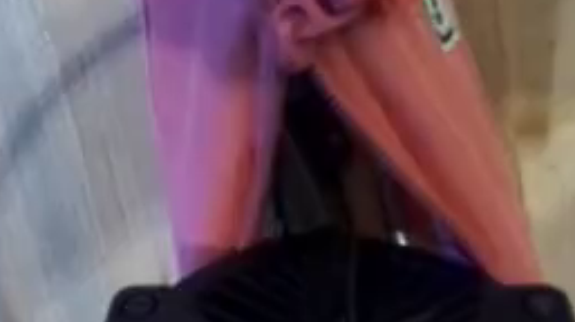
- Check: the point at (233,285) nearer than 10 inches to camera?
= Yes
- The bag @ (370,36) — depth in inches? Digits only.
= 7.0
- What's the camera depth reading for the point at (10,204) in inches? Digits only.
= 10.8
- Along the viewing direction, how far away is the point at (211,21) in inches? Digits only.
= 7.3
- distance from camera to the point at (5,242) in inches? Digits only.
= 10.9
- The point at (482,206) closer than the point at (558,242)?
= Yes
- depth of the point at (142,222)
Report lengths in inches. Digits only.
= 10.7
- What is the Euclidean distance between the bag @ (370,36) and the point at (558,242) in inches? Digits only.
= 4.8
